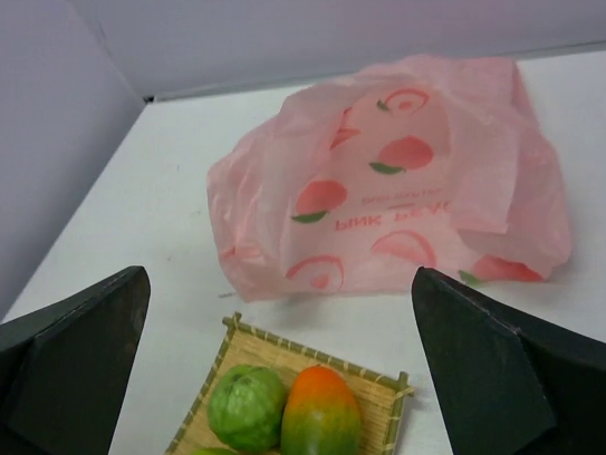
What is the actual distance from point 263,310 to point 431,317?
39.6 cm

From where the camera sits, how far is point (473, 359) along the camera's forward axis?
0.347 feet

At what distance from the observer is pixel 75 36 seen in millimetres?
819

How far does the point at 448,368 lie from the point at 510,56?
630 millimetres

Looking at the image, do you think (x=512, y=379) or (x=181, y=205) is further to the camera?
(x=181, y=205)

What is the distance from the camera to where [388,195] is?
0.54m

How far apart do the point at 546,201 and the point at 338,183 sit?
0.24m

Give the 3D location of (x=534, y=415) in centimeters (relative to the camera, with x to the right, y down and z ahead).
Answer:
(4.1, 3.3, 8.1)

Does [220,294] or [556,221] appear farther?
[220,294]

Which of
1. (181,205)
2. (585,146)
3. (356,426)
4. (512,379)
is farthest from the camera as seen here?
(181,205)

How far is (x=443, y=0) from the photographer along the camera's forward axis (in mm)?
607

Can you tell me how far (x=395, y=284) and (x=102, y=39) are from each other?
777 mm

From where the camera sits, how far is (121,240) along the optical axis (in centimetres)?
67.7

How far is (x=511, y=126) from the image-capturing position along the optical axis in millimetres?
364

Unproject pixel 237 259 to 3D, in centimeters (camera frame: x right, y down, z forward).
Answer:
(-6.4, 3.1, 42.4)

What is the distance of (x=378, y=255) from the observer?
0.50m

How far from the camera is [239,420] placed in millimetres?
374

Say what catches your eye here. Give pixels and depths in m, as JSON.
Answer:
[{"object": "mat", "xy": [372, 384], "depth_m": 0.411}, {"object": "bag", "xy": [406, 194], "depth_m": 0.532}]
